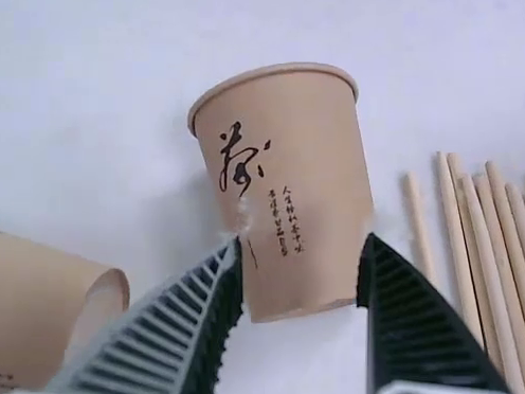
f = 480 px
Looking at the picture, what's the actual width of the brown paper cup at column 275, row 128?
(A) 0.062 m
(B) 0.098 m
(A)
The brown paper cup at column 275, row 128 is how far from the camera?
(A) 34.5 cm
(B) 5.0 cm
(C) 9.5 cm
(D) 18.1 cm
(D)
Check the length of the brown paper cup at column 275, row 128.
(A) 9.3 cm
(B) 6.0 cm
(A)
